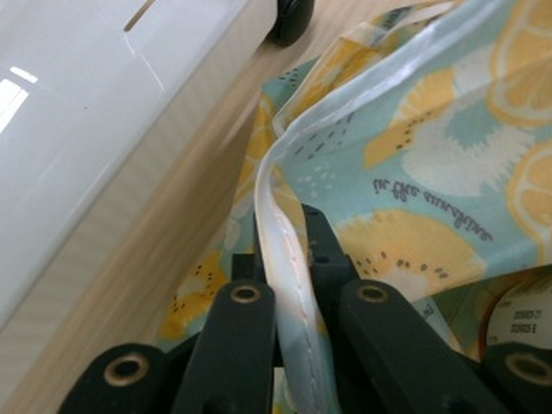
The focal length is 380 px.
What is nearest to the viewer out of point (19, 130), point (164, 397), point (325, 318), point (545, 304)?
point (164, 397)

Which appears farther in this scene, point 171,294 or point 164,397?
point 171,294

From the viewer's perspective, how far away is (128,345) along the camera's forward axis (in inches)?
2.37

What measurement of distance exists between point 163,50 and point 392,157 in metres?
0.128

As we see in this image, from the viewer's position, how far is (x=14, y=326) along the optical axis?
0.117m

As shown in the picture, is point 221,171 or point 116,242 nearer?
point 116,242

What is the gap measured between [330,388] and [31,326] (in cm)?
11.0

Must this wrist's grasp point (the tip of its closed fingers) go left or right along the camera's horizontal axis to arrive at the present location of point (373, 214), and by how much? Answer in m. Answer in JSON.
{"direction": "right", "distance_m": 0.027}

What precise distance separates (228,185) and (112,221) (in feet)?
0.243

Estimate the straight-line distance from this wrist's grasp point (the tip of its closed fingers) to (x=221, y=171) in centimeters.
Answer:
10.1

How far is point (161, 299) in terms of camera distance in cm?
18.4

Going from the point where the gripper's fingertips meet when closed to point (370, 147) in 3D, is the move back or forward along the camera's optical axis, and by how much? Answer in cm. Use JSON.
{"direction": "forward", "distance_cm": 3.0}

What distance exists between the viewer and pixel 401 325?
2.47 inches

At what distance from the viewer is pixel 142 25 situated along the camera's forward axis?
193 mm

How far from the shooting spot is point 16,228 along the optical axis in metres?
0.162

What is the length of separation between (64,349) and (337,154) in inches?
6.32

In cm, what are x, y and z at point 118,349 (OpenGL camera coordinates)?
(-2.6, -2.3, -6.0)

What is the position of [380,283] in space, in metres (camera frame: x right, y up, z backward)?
(0.021, -0.015, -0.075)

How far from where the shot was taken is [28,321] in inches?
4.80

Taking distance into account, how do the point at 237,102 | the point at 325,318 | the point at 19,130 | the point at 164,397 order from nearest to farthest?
the point at 164,397
the point at 325,318
the point at 19,130
the point at 237,102

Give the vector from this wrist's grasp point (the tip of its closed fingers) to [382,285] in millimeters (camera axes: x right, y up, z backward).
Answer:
(18, -8, 39)

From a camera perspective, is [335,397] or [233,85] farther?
[233,85]

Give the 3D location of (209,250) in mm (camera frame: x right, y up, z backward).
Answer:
(-34, -22, -190)

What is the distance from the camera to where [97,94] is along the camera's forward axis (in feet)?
0.597

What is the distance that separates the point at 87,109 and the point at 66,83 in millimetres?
22

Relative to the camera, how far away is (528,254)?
126 millimetres
